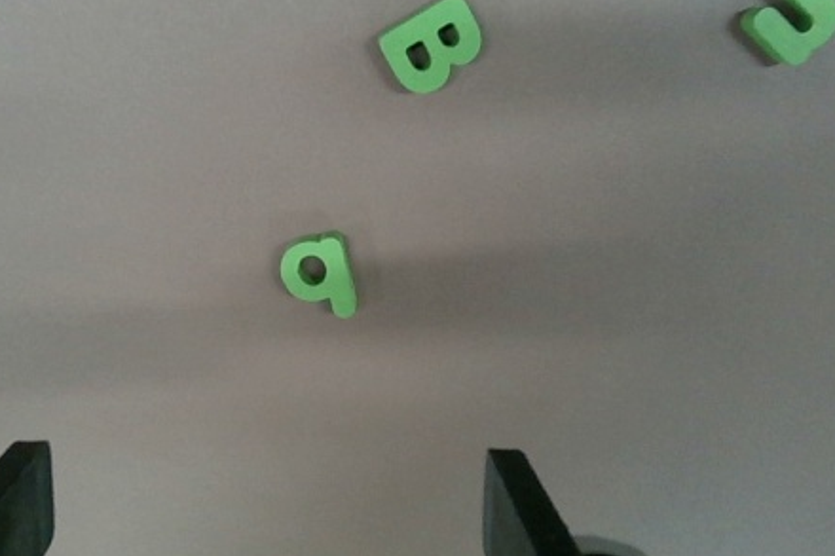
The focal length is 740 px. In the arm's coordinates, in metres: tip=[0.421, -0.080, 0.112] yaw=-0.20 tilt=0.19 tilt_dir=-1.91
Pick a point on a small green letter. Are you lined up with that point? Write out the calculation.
Small green letter: pixel (329, 283)
Where the gripper would land: (295, 289)
Error right in the picture ≈ 0.013 m
Error up in the picture ≈ 0.003 m
Picture right, in the arm's axes = (cos(yaw), sin(yaw)) = (cos(-0.20), sin(-0.20)) = (0.980, -0.199)
Picture up, in the arm's axes = (-sin(yaw), cos(yaw)) = (0.199, 0.980)
Move = error right · picture right + error up · picture up = 0.013 · (0.980, -0.199) + 0.003 · (0.199, 0.980) = (0.013, 0.000) m
New position = tip + move = (0.421, -0.080) + (0.013, 0.000) = (0.434, -0.080) m
Length of the move = √(0.013² + 0.000²) = 0.013 m
Lined up (within 0.02 m)? 0.013 < 0.02, so yes
